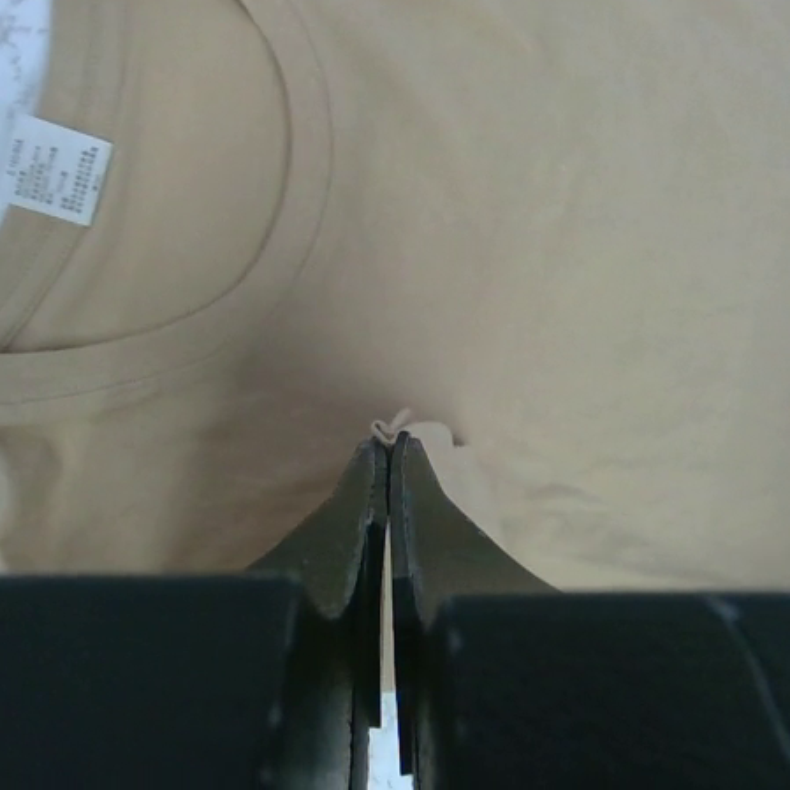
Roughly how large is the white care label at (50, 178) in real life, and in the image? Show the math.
Actual span ≈ 3.1 cm
Endpoints: (41, 211), (66, 129)
Apparent span = √((66 − 41)² + (211 − 129)²) = 86 px
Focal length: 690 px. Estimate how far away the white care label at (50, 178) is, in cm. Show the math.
Distance from the camera = focal length × actual span / apparent span = 690 × 3.1 / 86 = 24.9 cm
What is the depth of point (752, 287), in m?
0.38
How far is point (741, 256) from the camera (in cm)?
37.3
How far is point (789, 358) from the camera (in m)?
0.39
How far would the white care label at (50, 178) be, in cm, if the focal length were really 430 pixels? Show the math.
Distance from the camera = focal length × actual span / apparent span = 430 × 3.1 / 86 = 15.5 cm
